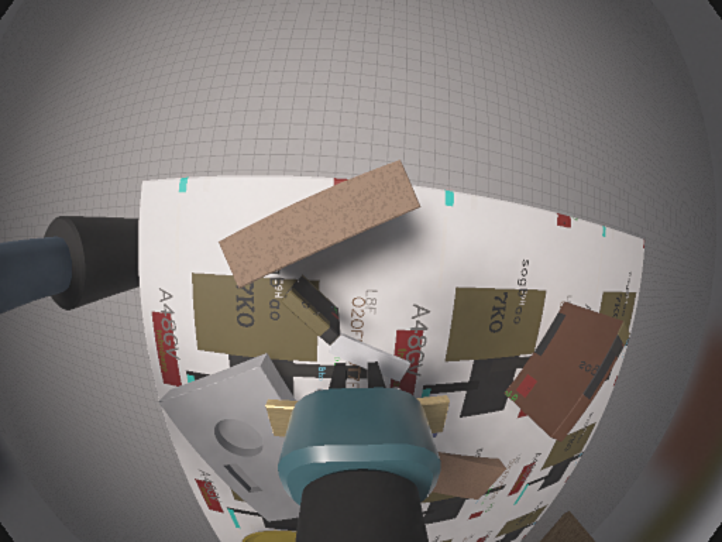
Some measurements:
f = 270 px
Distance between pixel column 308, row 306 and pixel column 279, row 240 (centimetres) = 3.7 cm
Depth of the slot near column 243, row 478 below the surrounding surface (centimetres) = 0.7 cm
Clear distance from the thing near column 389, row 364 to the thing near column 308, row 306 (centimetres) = 1.3 cm
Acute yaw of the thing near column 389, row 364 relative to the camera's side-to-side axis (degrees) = 28°
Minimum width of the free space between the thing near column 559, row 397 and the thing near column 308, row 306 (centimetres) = 18.1 cm
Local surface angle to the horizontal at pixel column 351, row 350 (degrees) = 1°
